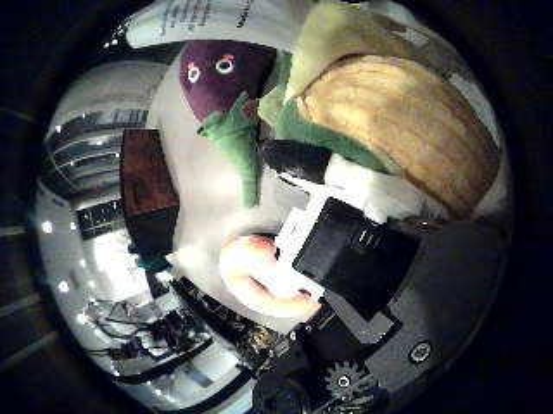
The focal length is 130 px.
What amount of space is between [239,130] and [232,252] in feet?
0.39

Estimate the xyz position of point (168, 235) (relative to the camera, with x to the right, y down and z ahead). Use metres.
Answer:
(-0.345, 0.103, 0.340)

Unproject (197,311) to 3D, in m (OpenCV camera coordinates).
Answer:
(-0.276, 0.386, 0.331)

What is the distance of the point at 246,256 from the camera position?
117 mm

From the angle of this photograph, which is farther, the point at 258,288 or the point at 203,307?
the point at 203,307

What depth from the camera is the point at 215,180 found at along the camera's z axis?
0.18 metres

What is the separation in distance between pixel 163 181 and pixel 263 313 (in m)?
0.36

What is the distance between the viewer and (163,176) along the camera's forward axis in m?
0.28

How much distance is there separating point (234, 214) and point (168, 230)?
0.31m

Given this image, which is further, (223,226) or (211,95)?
(223,226)

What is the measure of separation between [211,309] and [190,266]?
0.581ft

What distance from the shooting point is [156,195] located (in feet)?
0.78

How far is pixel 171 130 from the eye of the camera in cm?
25.6

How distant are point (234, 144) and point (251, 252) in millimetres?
100

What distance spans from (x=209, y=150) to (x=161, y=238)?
35.8 centimetres

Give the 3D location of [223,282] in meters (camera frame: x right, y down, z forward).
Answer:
(-0.106, 0.163, 0.234)

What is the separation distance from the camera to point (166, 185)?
0.27 m

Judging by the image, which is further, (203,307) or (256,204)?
(203,307)

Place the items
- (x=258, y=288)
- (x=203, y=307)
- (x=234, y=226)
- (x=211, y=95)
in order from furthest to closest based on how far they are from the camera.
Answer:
(x=203, y=307) > (x=234, y=226) > (x=258, y=288) > (x=211, y=95)

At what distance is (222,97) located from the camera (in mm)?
77

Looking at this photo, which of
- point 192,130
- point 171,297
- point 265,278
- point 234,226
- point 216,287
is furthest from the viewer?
point 171,297

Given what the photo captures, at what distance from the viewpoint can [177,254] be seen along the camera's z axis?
15.99 inches

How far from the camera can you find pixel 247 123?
9.8cm
